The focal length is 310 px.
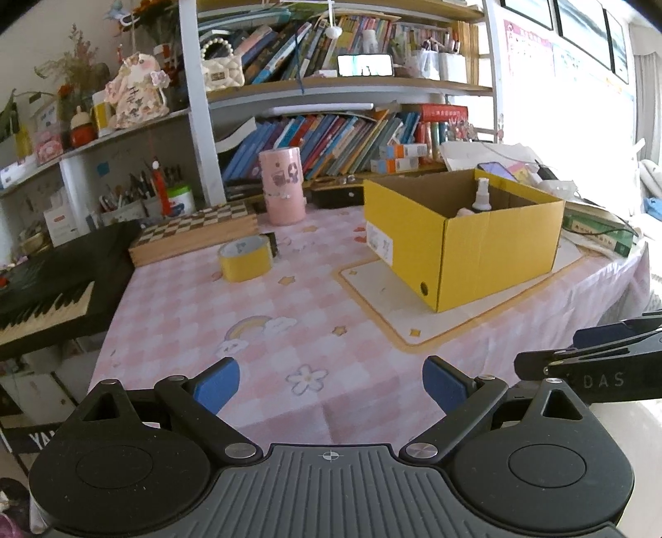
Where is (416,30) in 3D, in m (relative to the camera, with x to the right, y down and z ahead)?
(0.266, -0.812, 0.710)

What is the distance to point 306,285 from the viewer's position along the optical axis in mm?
437

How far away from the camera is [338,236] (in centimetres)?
58.0

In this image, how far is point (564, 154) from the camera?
138.7cm

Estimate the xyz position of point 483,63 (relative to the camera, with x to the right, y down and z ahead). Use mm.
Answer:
(543, -798, 802)

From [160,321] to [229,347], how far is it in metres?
0.141

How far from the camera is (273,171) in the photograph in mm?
601

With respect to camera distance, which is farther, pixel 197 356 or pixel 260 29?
pixel 260 29

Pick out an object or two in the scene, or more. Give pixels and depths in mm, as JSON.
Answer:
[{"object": "sorting box", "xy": [488, 244], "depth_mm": 326}, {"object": "pink cylindrical tin", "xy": [283, 186], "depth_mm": 618}, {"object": "chessboard case", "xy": [194, 234], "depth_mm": 582}, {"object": "spray bottle", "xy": [482, 196], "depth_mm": 441}, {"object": "yellow tape roll", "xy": [244, 258], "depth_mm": 453}]

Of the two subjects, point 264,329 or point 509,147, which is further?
point 509,147

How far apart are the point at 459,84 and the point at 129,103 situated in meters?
0.930

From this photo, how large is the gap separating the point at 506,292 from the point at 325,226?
1.243 feet

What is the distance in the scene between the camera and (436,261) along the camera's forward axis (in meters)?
0.325

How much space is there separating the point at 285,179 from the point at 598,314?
0.735 m

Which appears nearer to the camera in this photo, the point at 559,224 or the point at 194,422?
the point at 194,422

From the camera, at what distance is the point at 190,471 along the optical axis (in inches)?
1.95

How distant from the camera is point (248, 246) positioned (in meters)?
0.522

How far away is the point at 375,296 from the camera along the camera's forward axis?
1.309ft
